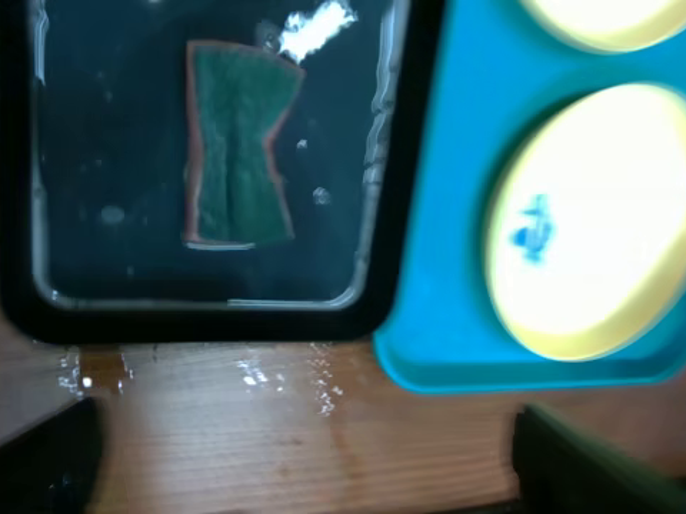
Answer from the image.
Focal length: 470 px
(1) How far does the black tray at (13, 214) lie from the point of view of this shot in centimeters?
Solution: 20.1 centimeters
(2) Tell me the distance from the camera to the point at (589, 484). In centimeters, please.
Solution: 7.3 centimeters
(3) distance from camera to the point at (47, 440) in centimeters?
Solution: 7.1 centimeters
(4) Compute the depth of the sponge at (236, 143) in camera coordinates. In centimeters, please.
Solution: 22.9 centimeters
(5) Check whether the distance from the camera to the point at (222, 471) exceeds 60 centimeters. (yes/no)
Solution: no
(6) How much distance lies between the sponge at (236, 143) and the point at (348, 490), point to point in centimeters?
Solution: 25.0 centimeters
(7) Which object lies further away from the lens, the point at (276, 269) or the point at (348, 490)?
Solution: the point at (348, 490)
